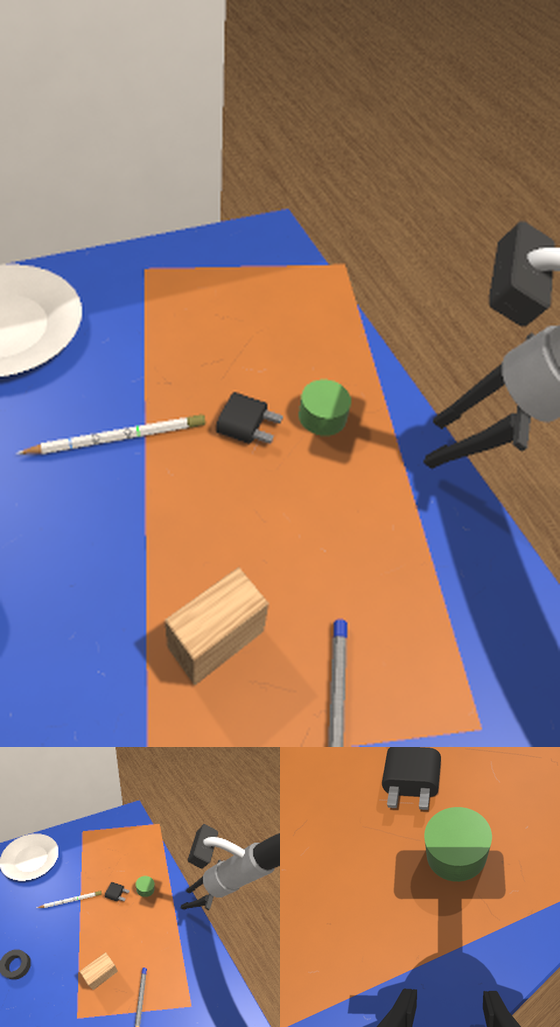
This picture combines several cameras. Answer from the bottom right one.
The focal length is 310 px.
Of the two, the cap near (457, 843) and the charger near (411, 774), the one nearest the camera is the cap.
Of the two, point (315, 1015) and point (416, 864), the one nearest the camera is point (315, 1015).
Of the two, point (528, 1018) and point (521, 805), the one nearest the camera is point (521, 805).
Of the two, point (493, 810) and point (297, 969), the one nearest the camera is point (297, 969).
From the viewpoint of this photo, point (543, 805) is twenty-two centimetres away.
The 3D distance between the cap near (457, 843) and point (528, 1018) comes to eighty-six centimetres.
